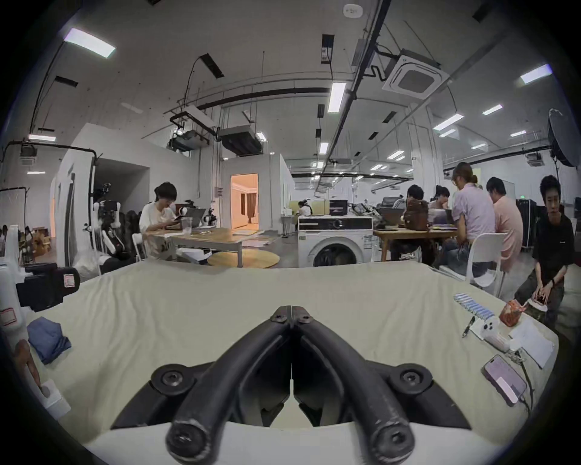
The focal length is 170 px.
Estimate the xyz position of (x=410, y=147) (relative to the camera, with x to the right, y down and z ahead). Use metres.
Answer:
(5.064, -3.581, 5.545)

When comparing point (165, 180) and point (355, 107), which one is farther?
point (355, 107)

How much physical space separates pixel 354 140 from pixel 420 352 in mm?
9307

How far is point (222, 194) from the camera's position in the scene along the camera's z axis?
20.503 ft

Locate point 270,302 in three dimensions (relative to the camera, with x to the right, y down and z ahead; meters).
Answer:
(-0.071, 0.251, 0.582)

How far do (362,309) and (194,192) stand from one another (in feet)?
21.226

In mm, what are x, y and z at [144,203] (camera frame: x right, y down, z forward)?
(-4077, -816, 3647)

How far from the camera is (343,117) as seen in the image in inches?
160.53

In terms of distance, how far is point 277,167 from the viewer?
19.978 ft

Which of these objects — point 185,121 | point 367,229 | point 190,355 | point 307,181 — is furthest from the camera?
point 307,181

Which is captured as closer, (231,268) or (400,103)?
(231,268)

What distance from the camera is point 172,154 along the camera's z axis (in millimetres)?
4395

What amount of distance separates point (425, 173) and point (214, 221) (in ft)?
22.899

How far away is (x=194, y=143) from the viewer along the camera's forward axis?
15.822 feet

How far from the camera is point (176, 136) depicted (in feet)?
13.937

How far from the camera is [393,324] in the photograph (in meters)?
0.391

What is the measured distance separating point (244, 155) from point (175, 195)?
528.7cm

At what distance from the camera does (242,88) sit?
13.146ft

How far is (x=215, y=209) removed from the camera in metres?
5.834

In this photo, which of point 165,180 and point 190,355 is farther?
point 165,180

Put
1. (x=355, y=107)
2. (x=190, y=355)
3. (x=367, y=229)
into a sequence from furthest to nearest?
(x=355, y=107) > (x=367, y=229) > (x=190, y=355)

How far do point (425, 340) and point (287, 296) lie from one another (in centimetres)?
49.8

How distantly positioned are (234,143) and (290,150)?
3.763 metres
